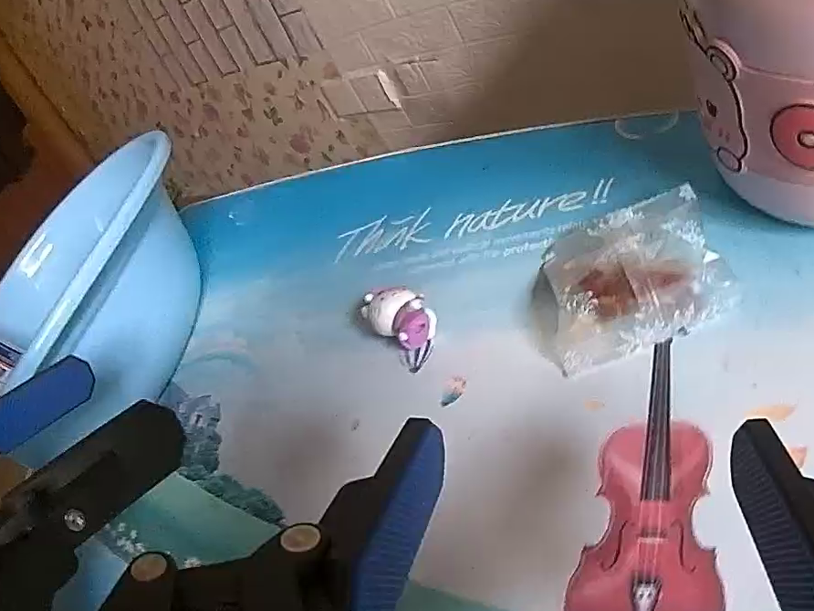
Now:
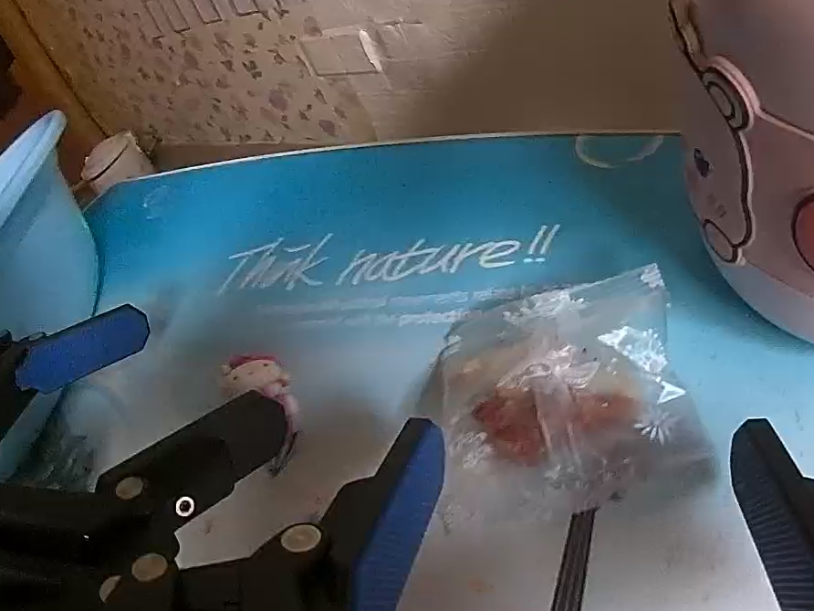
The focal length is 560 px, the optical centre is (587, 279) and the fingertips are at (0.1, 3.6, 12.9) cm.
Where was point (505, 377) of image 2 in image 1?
[599, 257]
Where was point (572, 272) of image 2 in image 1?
[630, 201]
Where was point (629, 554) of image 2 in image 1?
[697, 365]
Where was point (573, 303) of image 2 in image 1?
[636, 216]
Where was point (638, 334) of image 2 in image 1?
[684, 223]
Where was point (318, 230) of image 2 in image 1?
[417, 206]
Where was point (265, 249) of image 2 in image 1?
[372, 226]
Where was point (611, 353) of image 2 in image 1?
[669, 235]
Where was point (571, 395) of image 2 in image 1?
[647, 262]
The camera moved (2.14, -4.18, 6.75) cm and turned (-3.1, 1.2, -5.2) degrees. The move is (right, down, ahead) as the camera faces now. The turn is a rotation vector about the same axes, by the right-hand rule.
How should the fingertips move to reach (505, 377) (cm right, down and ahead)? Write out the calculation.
Same point in image 1: (599, 257)
Lens distortion: small
Without the rotation = (599, 257) rotated by (3.1, -1.2, 5.2) degrees = (591, 227)
Disparity in y = 227 - 377 = -150 px
Pixels from centre = 227 - 279 = -52 px
Depth = (focal length * move down - pixels from centre * move ahead) / disparity = (560 * (-4.18) - (-52) * 6.75) / (-150) = (-2340.8 - (-351)) / (-150) = -1989.8 / (-150) = 13.3 cm
Right of the camera = (x - centre x) * depth / focal length = (505 - 587) * 13.3 / 560 = -1.9 cm
Down from the camera = (y - centre y) * depth / focal length = (377 - 279) * 13.3 / 560 = 2.3 cm
From the fingertips = (right, down, depth) - fingertips = (-1.9, 2.3, 13.3) - (0.1, 3.6, 12.9) = (-2.0, -1.3, 0.4) cm
Would closing now pinch that exact spot? maybe
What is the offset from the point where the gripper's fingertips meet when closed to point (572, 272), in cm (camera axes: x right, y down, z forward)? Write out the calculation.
Same point in image 1: (630, 201)
Lens distortion: small
Without the rotation = (630, 201) rotated by (3.1, -1.2, 5.2) degrees = (627, 174)
Disparity in y = 174 - 272 = -98 px
Pixels from centre = 174 - 279 = -105 px
Depth = (focal length * move down - pixels from centre * move ahead) / disparity = (560 * (-4.18) - (-105) * 6.75) / (-98) = (-2340.8 - (-708.75)) / (-98) = -1632.05 / (-98) = 16.7 cm
Right of the camera = (x - centre x) * depth / focal length = (572 - 587) * 16.7 / 560 = -0.4 cm
Down from the camera = (y - centre y) * depth / focal length = (272 - 279) * 16.7 / 560 = -0.2 cm
From the fingertips = (right, down, depth) - fingertips = (-0.4, -0.2, 16.7) - (0.1, 3.6, 12.9) = (-0.5, -3.8, 3.8) cm
Would closing now pinch that exact spot? no
